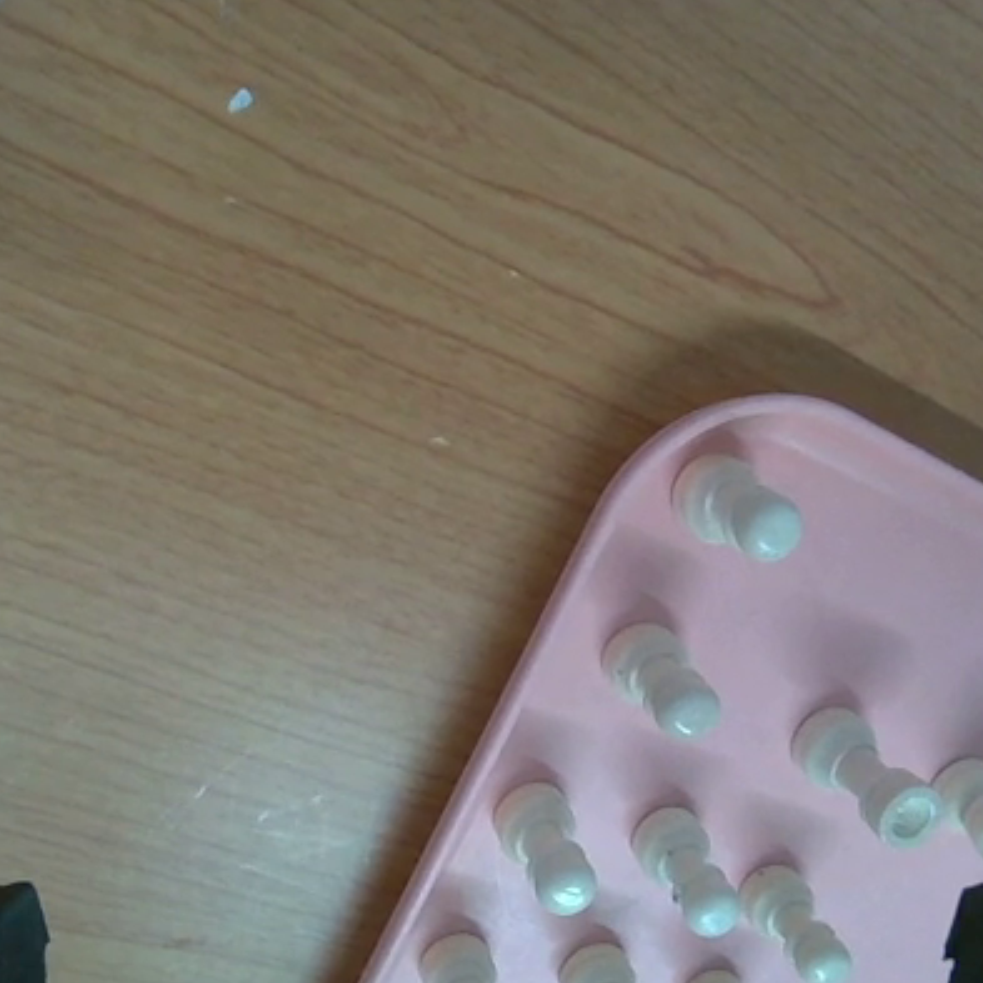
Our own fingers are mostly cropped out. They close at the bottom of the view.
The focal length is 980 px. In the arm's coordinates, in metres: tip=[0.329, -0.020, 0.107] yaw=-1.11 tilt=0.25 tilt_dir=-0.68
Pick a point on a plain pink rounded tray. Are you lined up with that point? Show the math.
Plain pink rounded tray: pixel (931, 606)
Where the gripper would land: (381, 617)
Gap right in the picture: about 0.114 m
Gap up in the picture: about -0.006 m
Picture right, in the arm's axes = (cos(yaw), sin(yaw)) = (cos(-1.11), sin(-1.11)) = (0.445, -0.896)
Picture up, in the arm's axes = (-sin(yaw), cos(yaw)) = (0.896, 0.445)
Move = gap right * picture right + gap up * picture up = 0.114 * (0.445, -0.896) + (-0.006) * (0.896, 0.445) = (0.045, -0.105) m
Target = tip + move = (0.329, -0.020) + (0.045, -0.105) = (0.374, -0.125) m
Length of the move = sqrt(0.045^2 + (-0.105)^2) = 0.114 m
Lined up (within 0.02 m)? 0.114 >= 0.02, so no
